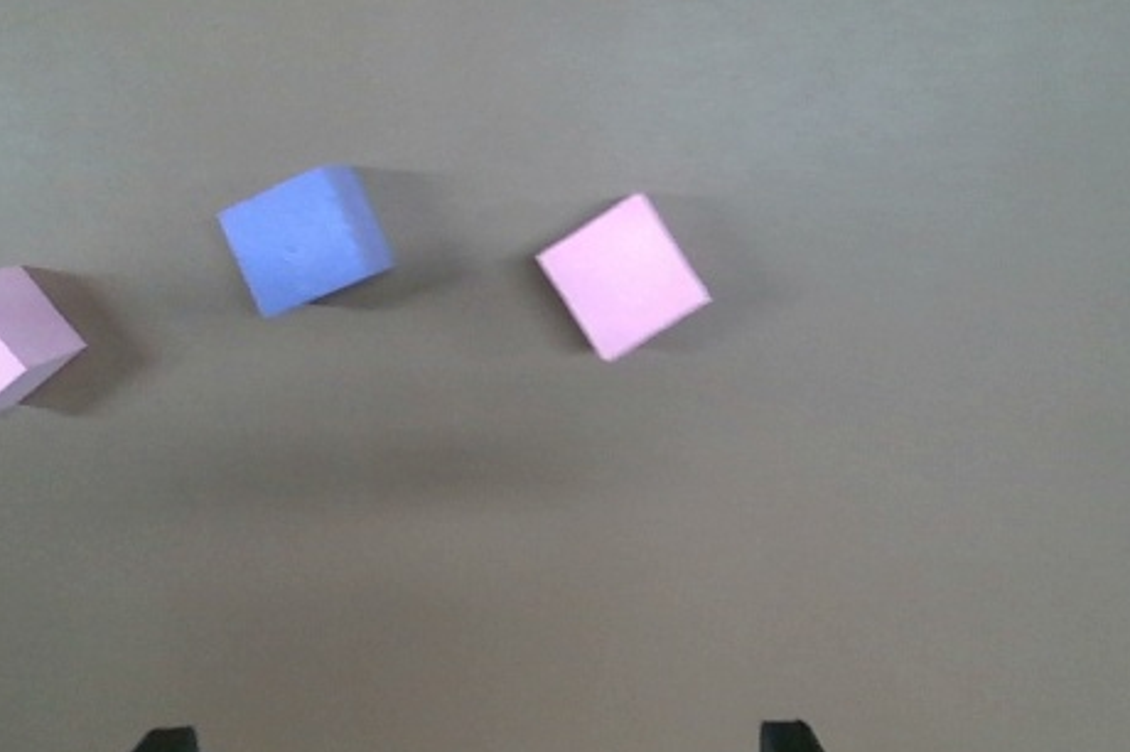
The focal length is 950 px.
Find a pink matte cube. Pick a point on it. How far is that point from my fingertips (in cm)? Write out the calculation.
Where the fingertips would meet: pixel (483, 736), depth ≈ 16.4 cm
Pink matte cube: pixel (620, 274), depth ≈ 46.3 cm
Forward = object depth - fingertip depth = 46.3 - 16.4 = 29.9 cm
Right of the fingertips ≈ 4.7 cm
Down from the fingertips ≈ -11.6 cm
Total distance = √(forward² + right² + down²) = √(29.9² + 4.7² + (-11.6)²) = 32.4 cm
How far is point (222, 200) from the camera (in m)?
0.528
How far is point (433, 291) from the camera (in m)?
0.531
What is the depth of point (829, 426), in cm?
53.3
